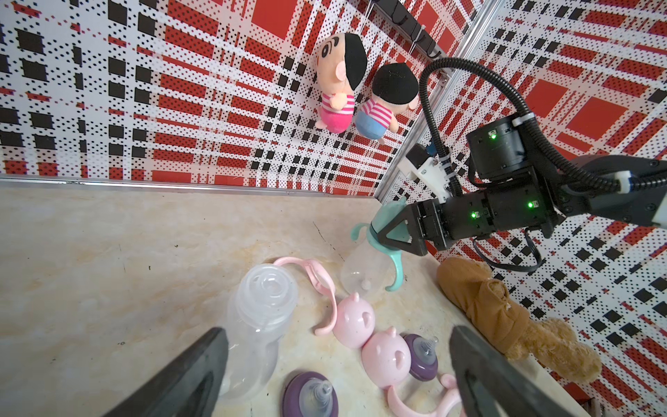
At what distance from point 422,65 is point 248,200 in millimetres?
601

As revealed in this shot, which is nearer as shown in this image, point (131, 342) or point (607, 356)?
point (131, 342)

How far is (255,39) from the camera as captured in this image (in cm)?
42.5

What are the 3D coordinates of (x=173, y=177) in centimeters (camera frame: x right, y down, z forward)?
(-34.8, -5.7, 49.7)

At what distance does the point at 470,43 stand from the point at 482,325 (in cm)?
73.1

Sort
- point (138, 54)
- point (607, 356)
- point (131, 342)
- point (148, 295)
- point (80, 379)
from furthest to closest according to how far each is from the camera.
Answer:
point (607, 356) → point (138, 54) → point (148, 295) → point (131, 342) → point (80, 379)

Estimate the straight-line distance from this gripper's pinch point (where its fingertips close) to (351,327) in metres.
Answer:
0.280

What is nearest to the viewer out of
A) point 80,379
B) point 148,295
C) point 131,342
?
point 80,379

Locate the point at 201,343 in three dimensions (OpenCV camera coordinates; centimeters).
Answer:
(-4.7, 4.5, 8.1)

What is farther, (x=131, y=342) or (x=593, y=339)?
(x=593, y=339)

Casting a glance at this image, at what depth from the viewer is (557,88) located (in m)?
0.580

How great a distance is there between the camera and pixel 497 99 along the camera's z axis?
0.672 m

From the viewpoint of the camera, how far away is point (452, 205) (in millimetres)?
306

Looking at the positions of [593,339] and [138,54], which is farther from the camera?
[593,339]

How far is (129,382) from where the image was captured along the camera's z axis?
0.727 feet

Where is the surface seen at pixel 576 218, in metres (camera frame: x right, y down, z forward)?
(0.570, 0.027, 0.556)

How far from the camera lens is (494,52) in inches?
26.57

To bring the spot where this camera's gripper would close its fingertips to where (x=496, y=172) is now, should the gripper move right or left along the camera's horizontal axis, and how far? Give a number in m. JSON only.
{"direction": "right", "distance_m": 0.178}

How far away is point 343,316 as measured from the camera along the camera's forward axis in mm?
356

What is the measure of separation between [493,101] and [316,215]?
0.597 meters

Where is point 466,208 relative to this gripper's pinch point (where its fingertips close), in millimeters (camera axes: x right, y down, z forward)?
(164, -48, 202)

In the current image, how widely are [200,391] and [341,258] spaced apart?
1.461ft

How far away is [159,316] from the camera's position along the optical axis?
0.903 feet

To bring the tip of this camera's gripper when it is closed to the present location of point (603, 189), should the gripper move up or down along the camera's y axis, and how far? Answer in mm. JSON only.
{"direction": "up", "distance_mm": 65}

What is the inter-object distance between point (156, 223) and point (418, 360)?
18.11 inches

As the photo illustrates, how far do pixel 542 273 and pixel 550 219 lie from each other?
479 mm

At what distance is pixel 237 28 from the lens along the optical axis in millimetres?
401
